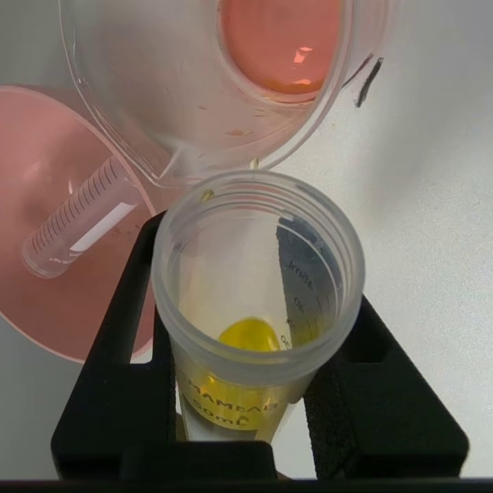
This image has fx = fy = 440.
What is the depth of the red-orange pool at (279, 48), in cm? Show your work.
Physical size ~ 5.0 cm
Endpoints: (226, 48), (335, 48)
Size in the image = 335 - 226 = 109 px
Distance = focal length * physical size / size in the image = 440 * 5.0 / 109 = 20.2 cm
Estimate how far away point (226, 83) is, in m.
0.214
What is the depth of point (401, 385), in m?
0.074
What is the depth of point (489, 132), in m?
0.181
